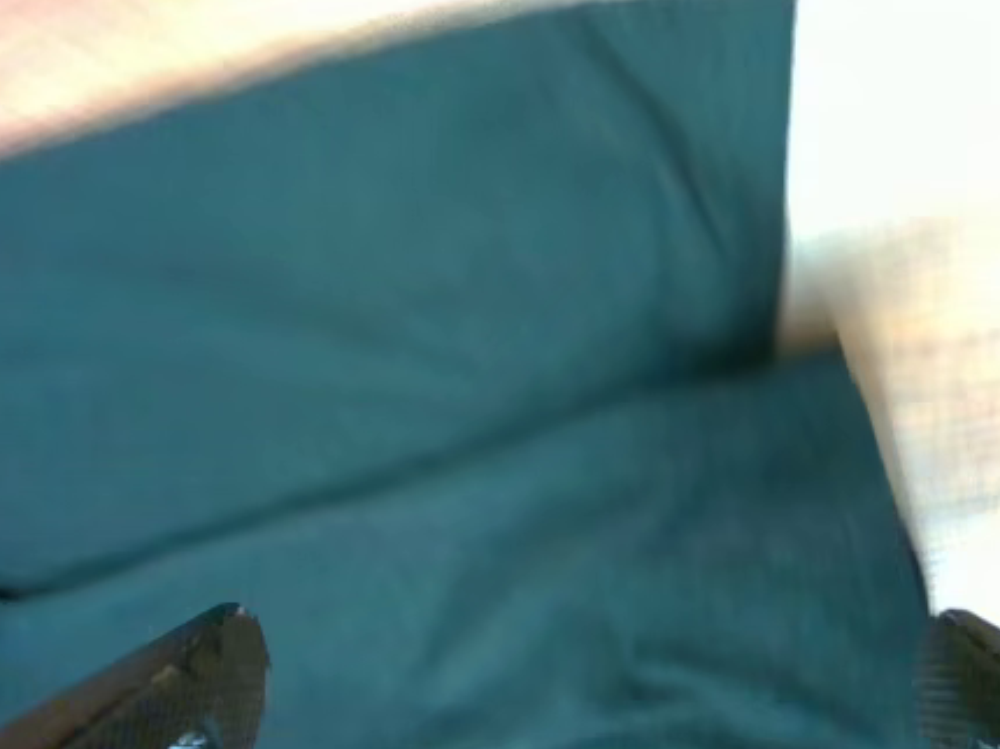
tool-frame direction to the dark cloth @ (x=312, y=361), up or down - down
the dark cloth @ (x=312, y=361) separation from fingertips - 24.0 cm
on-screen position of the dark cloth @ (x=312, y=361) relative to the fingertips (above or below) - above
